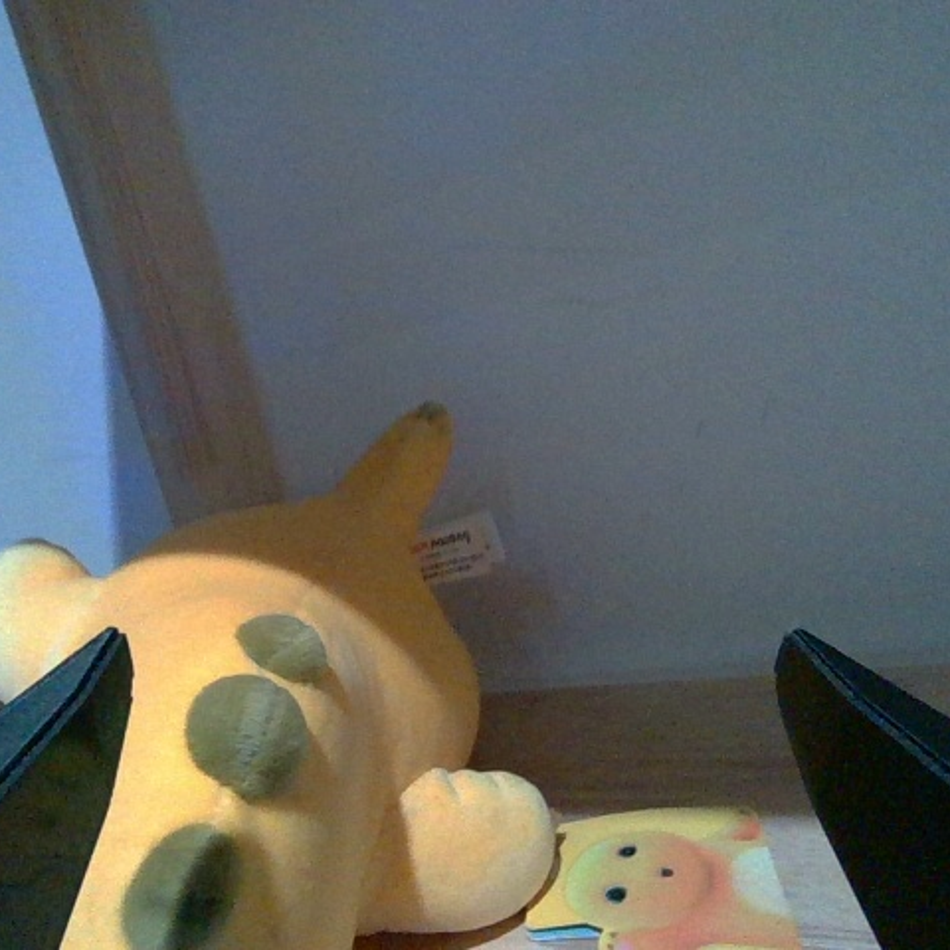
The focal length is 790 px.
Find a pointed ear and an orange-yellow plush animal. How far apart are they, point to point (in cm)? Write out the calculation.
Pointed ear: at (394, 479), depth ≈ 31.9 cm
Orange-yellow plush animal: at (297, 810), depth ≈ 15.8 cm
Gap across the image ≈ 7.1 cm
Depth gap = 31.9 - 15.8 = 16.1 cm
Straight-line distance = √(gap across the image² + depth gap²) = √(7.1² + 16.1²) = 17.6 cm
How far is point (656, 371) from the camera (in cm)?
35.5
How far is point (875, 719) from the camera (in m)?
0.08
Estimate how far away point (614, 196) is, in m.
0.34
